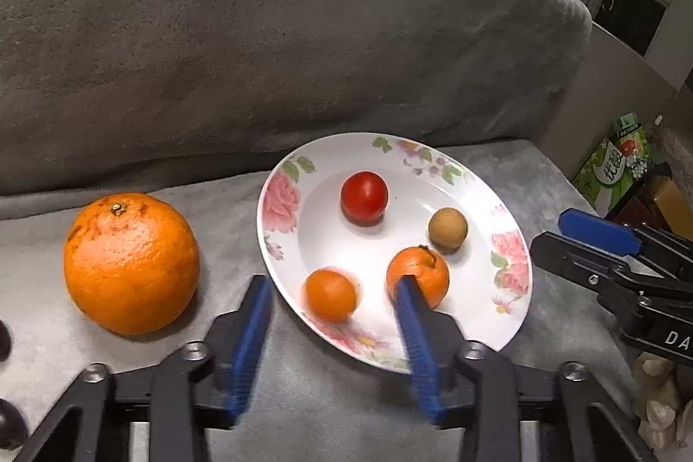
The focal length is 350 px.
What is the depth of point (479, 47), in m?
0.261
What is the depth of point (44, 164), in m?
0.166
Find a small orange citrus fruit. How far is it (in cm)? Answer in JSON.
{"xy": [329, 292], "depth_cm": 15.4}
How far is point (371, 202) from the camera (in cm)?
22.3
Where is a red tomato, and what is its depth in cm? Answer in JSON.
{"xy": [364, 194], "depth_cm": 22.3}
